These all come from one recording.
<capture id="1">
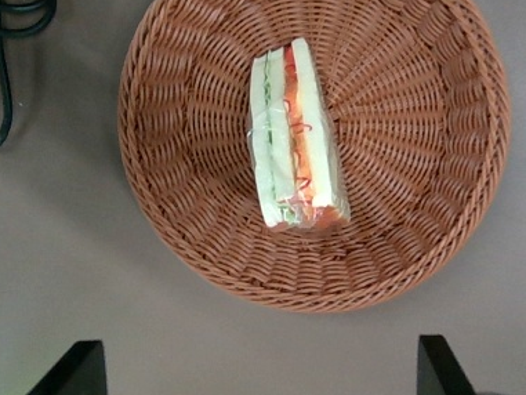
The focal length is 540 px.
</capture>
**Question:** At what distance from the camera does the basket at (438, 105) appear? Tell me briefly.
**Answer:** I'd say 41.1cm.

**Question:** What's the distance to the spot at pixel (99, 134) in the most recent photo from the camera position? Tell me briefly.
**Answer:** Close to 48.8cm.

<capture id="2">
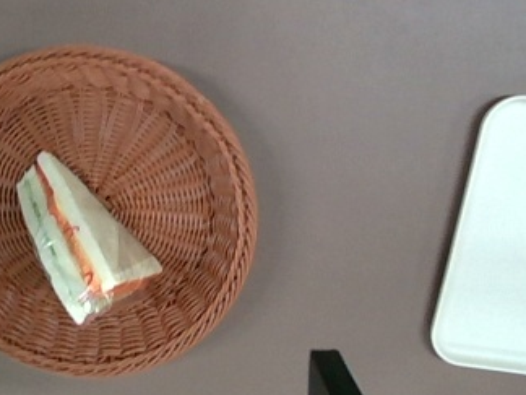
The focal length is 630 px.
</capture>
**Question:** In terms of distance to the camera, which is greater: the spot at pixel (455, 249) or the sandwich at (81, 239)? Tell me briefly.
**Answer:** The spot at pixel (455, 249) is the farther one.

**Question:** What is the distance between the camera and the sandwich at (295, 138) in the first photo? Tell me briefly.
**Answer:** Its depth is about 35.8cm.

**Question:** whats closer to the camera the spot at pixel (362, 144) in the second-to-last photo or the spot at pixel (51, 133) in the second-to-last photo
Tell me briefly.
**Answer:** Looks like the spot at pixel (362, 144) in the second-to-last photo.

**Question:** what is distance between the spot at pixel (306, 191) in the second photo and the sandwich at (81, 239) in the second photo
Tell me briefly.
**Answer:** I'd say 21.3cm.

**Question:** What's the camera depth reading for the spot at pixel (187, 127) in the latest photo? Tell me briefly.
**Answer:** Around 54.0cm.

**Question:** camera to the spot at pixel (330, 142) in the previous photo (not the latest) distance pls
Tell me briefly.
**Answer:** The depth is 37.9cm.

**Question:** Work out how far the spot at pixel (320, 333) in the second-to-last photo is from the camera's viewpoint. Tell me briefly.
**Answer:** Roughly 49.5cm.

